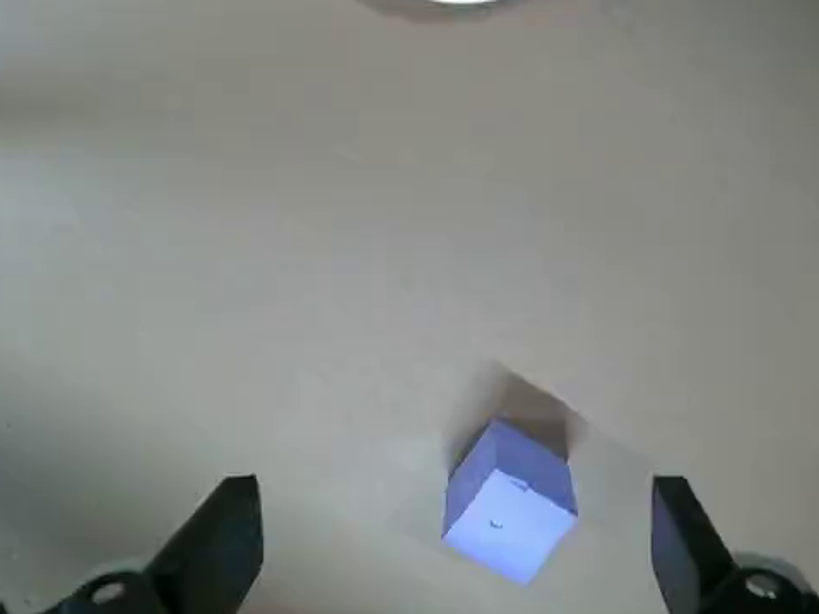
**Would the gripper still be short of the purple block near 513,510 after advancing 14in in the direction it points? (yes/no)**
No.

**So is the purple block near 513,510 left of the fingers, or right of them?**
Right.

